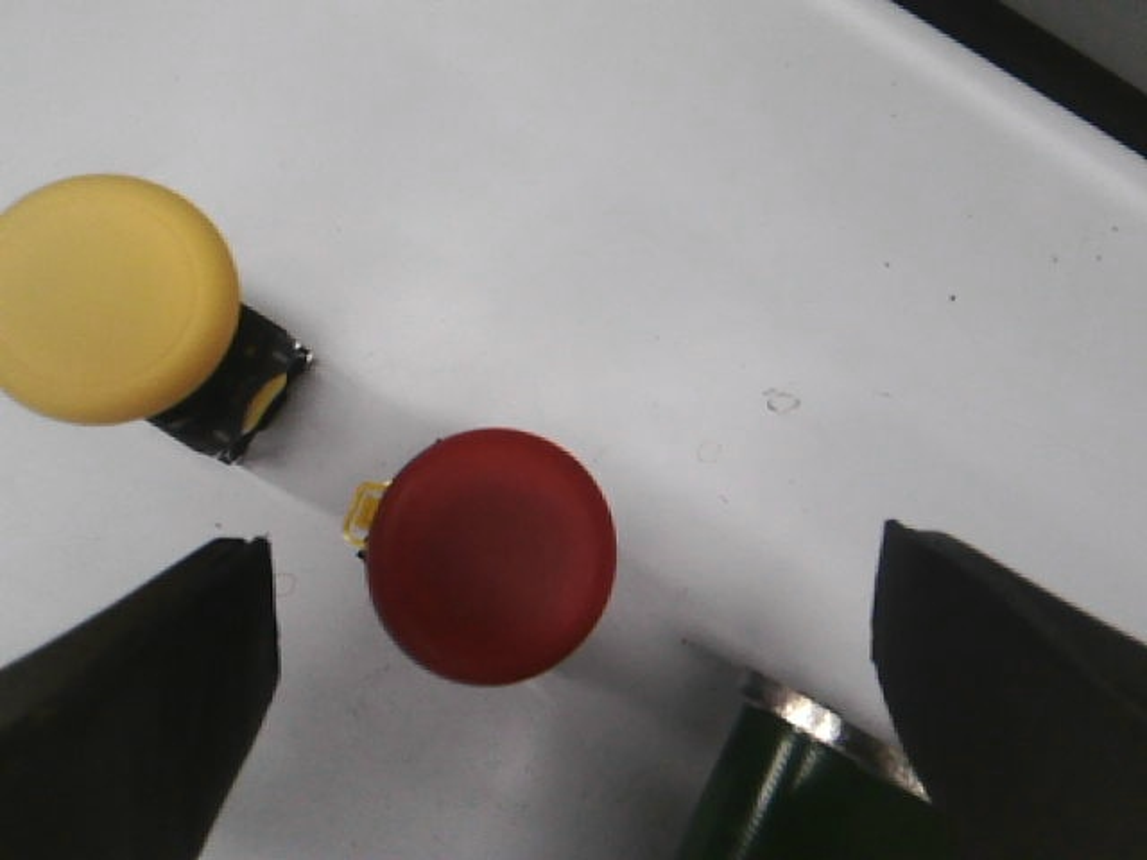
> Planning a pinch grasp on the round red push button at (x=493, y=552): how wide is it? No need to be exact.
Looks like 0.04m.
